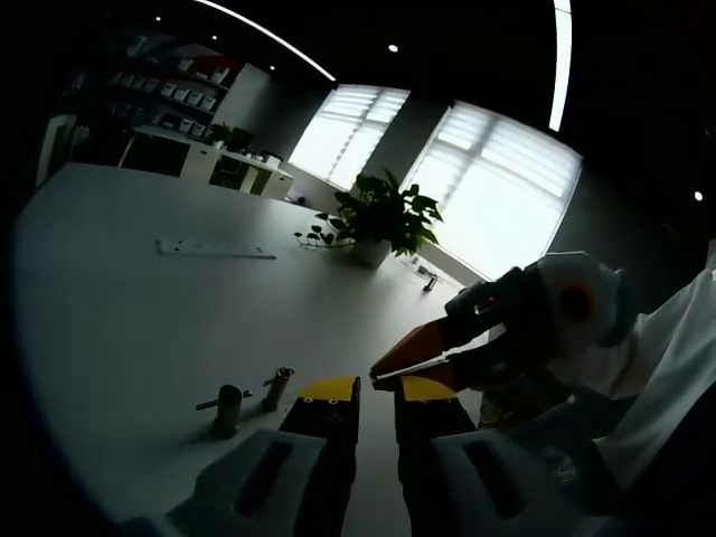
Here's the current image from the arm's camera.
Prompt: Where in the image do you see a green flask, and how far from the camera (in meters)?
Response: The camera can't see the green flask from here.

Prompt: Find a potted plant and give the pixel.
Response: <375, 214>

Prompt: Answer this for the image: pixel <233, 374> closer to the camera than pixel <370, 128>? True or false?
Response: true

